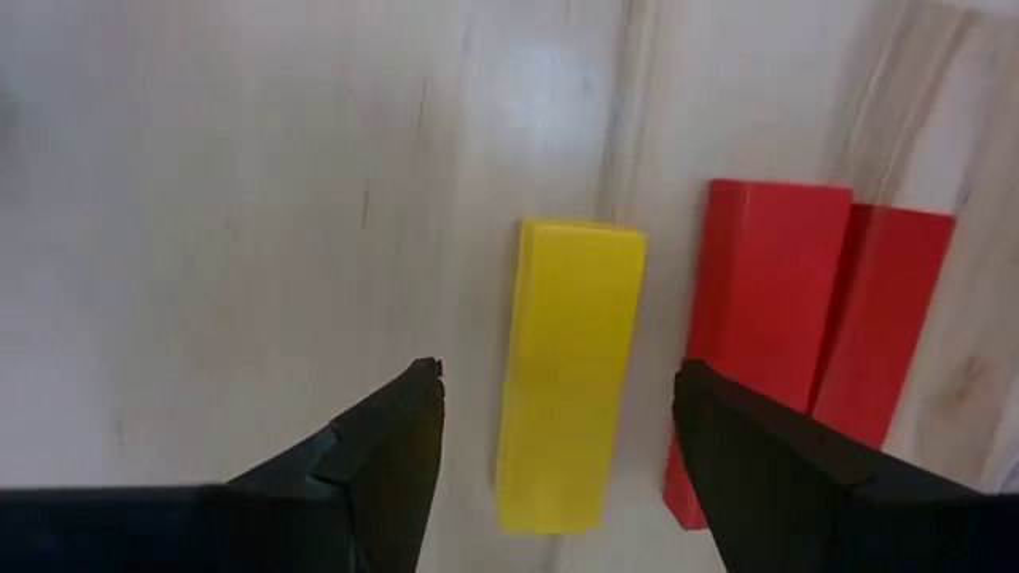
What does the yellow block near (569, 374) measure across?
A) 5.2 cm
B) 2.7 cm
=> B) 2.7 cm
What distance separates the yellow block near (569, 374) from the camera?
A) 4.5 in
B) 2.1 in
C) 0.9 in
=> A) 4.5 in
